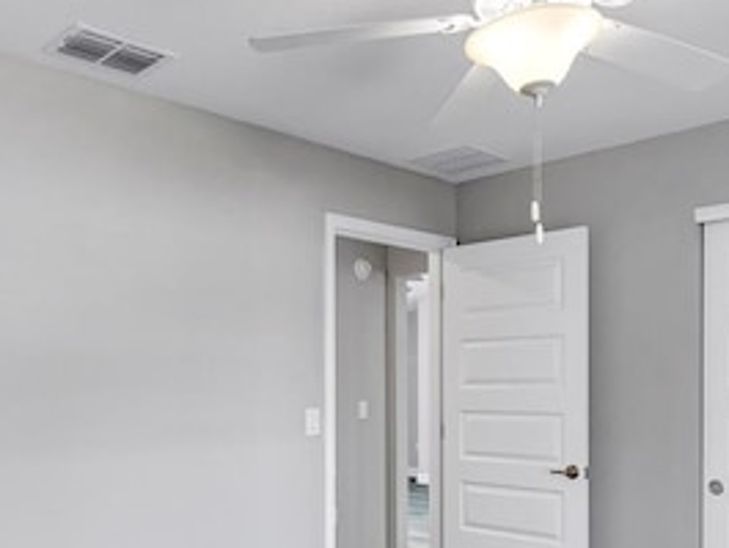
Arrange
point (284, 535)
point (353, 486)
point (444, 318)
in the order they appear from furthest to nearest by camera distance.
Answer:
point (353, 486) > point (444, 318) > point (284, 535)

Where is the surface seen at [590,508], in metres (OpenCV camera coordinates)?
(1.08, 1.12, 3.86)

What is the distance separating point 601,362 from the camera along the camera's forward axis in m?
3.95

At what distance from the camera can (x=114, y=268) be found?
313 cm

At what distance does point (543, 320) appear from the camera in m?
4.02

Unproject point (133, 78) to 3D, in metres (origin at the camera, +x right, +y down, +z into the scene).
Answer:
(-0.85, -0.70, 3.15)

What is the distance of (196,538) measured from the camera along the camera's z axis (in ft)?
10.6

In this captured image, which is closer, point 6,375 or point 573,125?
point 6,375

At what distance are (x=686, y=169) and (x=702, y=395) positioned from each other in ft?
3.24

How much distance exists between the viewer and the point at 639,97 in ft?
11.0

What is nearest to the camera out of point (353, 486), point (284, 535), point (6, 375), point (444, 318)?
point (6, 375)

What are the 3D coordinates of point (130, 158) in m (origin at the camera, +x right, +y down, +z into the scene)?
(-0.90, -0.42, 3.24)

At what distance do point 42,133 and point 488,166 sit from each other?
223cm

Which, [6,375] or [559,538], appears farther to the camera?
[559,538]

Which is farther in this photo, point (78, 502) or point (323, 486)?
point (323, 486)

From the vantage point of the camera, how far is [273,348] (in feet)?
11.9

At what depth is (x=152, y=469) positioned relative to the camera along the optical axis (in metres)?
3.13

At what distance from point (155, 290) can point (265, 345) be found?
576 millimetres

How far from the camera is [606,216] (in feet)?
13.1

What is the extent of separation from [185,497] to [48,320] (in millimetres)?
881

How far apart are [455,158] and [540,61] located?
7.34 feet

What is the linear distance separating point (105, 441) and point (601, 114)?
238cm

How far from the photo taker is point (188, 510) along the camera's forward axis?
10.5 feet
